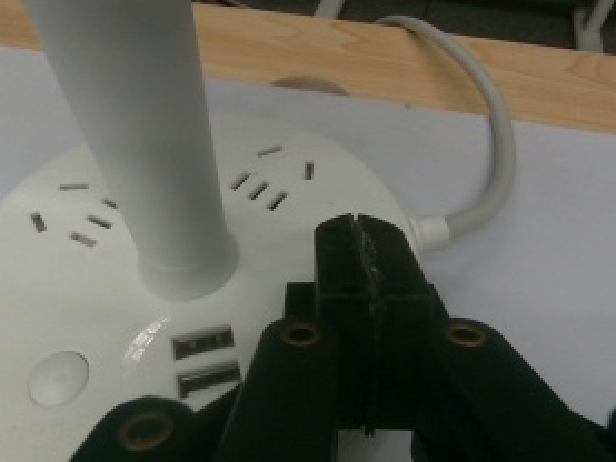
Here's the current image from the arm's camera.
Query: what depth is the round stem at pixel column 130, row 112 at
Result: 7.4 centimeters.
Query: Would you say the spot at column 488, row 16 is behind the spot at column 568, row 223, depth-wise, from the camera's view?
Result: Yes.
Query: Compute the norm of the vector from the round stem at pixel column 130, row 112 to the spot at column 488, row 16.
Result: 168.4 centimeters.
